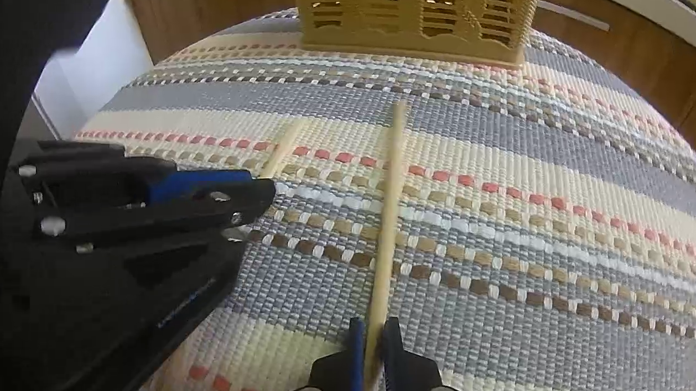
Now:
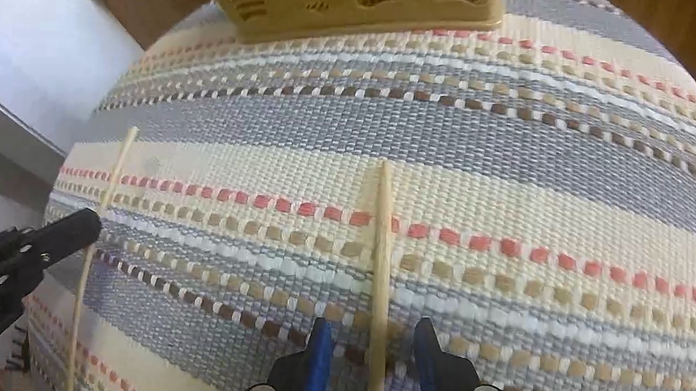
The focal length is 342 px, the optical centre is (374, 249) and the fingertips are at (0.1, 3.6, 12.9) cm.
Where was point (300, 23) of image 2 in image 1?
[366, 40]
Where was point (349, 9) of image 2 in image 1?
[414, 35]
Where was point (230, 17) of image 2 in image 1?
[303, 24]
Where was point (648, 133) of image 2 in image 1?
[633, 144]
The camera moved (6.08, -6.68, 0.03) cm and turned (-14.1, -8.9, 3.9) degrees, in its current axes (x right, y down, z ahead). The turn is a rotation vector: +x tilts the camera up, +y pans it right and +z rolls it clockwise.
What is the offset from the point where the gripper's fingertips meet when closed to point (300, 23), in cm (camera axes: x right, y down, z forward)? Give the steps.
Same point in image 1: (366, 40)
Lens distortion: significant, but it mostly cancels in the depth
With the camera's turn undone = (366, 40) rotated by (14.1, 8.9, -3.9) degrees = (403, -102)
Parallax in y = -102 - 23 = -125 px
Pixels from centre = -102 - 249 = -351 px
Depth = (focal length * move down - pixels from centre * move ahead) / parallax = (342 * (-6.68) - (-351) * 0.03) / (-125) = (-2284.56 - (-10.53)) / (-125) = -2274.03 / (-125) = 18.2 cm
Right of the camera ~ -4.7 cm
Down from the camera ~ -14.6 cm
From the fingertips = (right, down, depth) - fingertips = (-4.7, -14.6, 18.2) - (0.1, 3.6, 12.9) = (-4.8, -18.2, 5.3) cm
Between the fingers? no
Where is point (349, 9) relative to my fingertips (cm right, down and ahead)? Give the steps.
Same point in image 1: (414, 35)
Lens distortion: significant, but it mostly cancels in the depth
With the camera's turn undone = (414, 35) rotated by (14.1, 8.9, -3.9) degrees = (463, -122)
Parallax in y = -122 - 9 = -131 px
Pixels from centre = -122 - 249 = -371 px
Depth = (focal length * move down - pixels from centre * move ahead) / parallax = (342 * (-6.68) - (-371) * 0.03) / (-131) = (-2284.56 - (-11.13)) / (-131) = -2273.43 / (-131) = 17.4 cm
Right of the camera ~ -1.5 cm
Down from the camera ~ -15.0 cm
From the fingertips = (right, down, depth) - fingertips = (-1.5, -15.0, 17.4) - (0.1, 3.6, 12.9) = (-1.6, -18.6, 4.5) cm
Between the fingers? no
